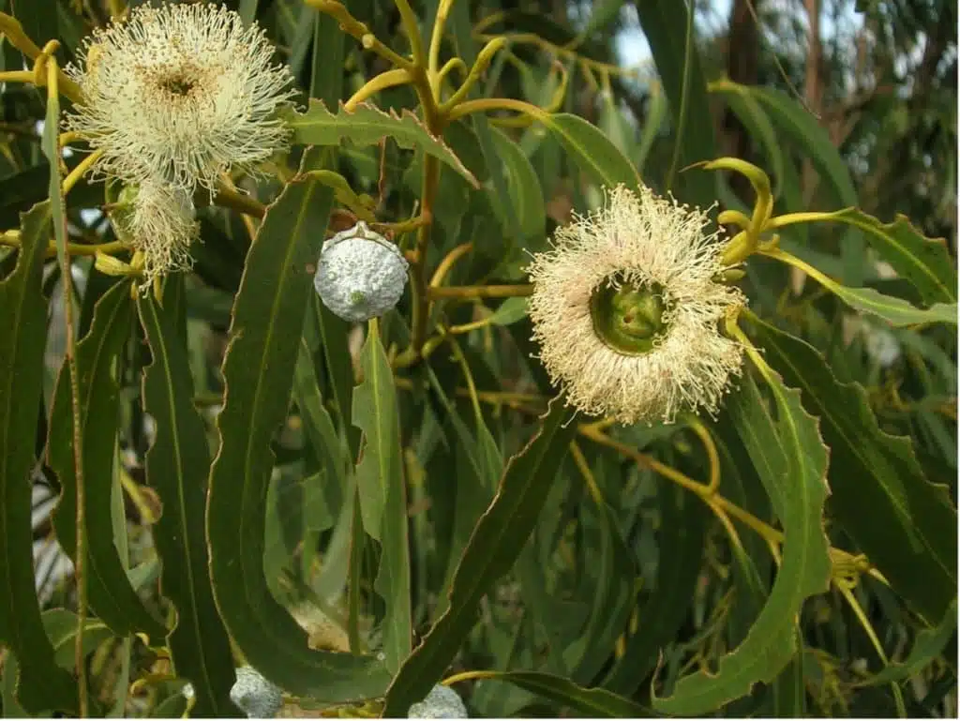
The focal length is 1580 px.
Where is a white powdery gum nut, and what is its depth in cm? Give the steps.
Location: (360, 274)
Opposite edges: (356, 322), (363, 222)
Size in pixels = sqrt((363 - 356)^2 + (322 - 222)^2) = 100 px
Actual size ≈ 2.1 cm
Depth = focal length * actual size / size in pixels = 1580 * 2.1 / 100 = 33.2 cm
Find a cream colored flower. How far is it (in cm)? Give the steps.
Location: (635, 310)
Opposite edges: (609, 191), (660, 419)
Size in pixels = sqrt((660 - 609)^2 + (419 - 191)^2) = 234 px
Actual size ≈ 5.2 cm
Depth = focal length * actual size / size in pixels = 1580 * 5.2 / 234 = 35.1 cm
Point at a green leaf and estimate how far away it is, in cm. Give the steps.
Location: (252, 453)
Opposite edges: (279, 683), (287, 185)
Size in pixels = sqrt((287 - 279)^2 + (683 - 185)^2) = 498 px
Actual size ≈ 10.6 cm
Depth = focal length * actual size / size in pixels = 1580 * 10.6 / 498 = 33.6 cm
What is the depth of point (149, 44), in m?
0.34
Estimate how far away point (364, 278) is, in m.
0.34
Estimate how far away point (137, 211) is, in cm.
33.3
